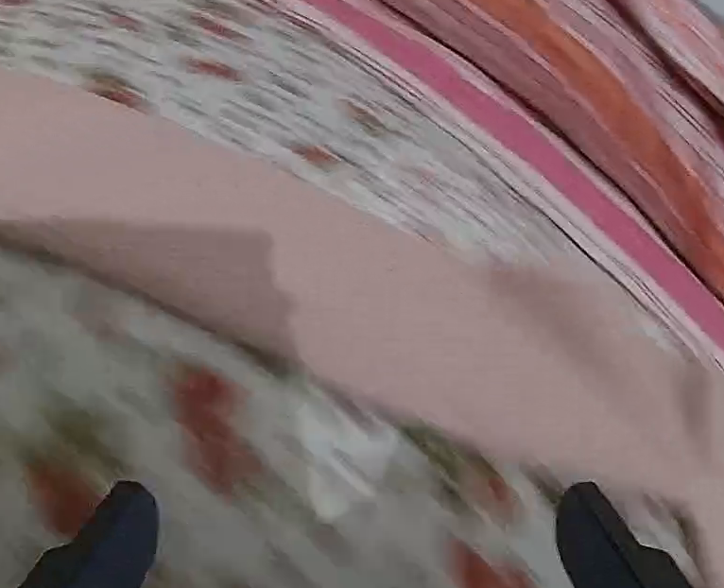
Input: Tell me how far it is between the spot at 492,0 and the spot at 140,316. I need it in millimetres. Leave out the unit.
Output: 340
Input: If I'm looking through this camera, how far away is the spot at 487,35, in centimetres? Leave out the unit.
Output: 37.3
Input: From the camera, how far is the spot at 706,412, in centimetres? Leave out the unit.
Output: 28.4
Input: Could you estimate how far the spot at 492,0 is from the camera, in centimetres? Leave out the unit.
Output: 35.7
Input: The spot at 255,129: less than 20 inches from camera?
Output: yes
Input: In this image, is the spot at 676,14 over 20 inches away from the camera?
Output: no
